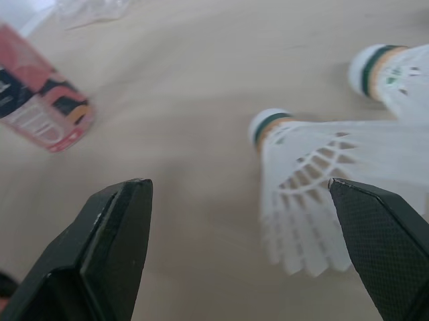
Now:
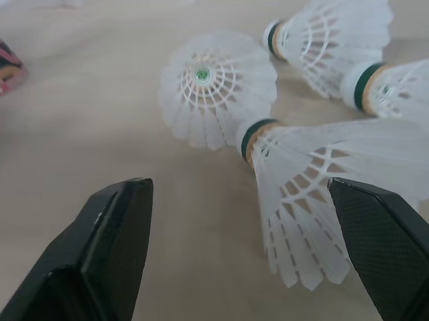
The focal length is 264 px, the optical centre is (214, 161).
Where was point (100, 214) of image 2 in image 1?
on the gripper
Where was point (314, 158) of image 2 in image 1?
moved
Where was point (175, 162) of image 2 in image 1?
hidden
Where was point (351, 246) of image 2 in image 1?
on the gripper
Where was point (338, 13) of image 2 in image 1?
out of view
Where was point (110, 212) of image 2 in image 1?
on the gripper
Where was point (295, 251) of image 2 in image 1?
moved
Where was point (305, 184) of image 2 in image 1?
moved
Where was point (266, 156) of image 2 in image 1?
moved
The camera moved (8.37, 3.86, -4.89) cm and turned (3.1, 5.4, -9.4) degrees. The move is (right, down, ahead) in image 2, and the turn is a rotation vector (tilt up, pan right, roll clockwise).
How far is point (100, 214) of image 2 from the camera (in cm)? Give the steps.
Match in image 1: it moves with the camera, so can't triangulate
Depth ≈ 6.5 cm
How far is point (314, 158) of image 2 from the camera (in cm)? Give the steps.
Match in image 1: it moved, so can't triangulate
Depth ≈ 11.4 cm
